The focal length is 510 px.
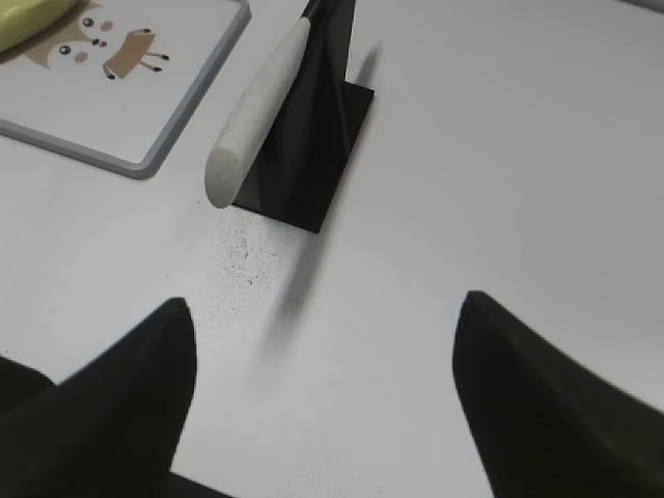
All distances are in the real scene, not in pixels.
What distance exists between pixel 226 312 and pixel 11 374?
138 mm

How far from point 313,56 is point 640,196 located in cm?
31.4

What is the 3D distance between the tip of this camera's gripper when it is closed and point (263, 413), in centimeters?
23.6

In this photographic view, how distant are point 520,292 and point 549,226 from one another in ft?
0.222

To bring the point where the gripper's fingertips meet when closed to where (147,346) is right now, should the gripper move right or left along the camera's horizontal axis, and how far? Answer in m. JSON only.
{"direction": "left", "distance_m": 0.033}

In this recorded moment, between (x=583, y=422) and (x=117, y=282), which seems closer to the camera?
(x=583, y=422)

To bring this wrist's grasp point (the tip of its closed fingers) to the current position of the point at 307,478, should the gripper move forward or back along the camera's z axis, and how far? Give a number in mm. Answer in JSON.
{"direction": "forward", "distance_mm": 196}

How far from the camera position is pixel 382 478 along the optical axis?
32.1 cm

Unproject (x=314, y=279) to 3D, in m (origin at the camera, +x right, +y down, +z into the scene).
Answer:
(-0.014, 0.037, 0.380)

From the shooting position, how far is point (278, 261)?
38.4 centimetres

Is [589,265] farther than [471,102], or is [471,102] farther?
[471,102]

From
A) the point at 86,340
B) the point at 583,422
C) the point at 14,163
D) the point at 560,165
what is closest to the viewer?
the point at 583,422

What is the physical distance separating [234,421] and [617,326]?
28.6 cm

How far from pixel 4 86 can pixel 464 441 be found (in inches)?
17.88

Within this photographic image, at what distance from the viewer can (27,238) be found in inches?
14.74

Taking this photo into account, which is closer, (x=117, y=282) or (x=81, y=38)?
(x=117, y=282)

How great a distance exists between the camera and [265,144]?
0.317 meters

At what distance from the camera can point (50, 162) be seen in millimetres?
406

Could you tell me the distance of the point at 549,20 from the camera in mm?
537

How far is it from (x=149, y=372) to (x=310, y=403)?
264 millimetres

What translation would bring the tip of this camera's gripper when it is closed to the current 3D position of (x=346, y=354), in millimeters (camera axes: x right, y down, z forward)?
(9, 62, 235)

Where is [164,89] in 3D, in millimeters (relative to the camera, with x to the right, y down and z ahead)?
(-146, -121, 442)

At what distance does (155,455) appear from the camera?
0.309 ft

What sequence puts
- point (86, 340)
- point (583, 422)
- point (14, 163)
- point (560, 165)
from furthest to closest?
point (560, 165) > point (14, 163) > point (86, 340) > point (583, 422)

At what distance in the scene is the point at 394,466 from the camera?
12.81 inches

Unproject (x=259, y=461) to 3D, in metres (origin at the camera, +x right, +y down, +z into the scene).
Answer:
(-0.046, 0.144, 0.320)

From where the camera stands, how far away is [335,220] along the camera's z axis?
1.328 feet
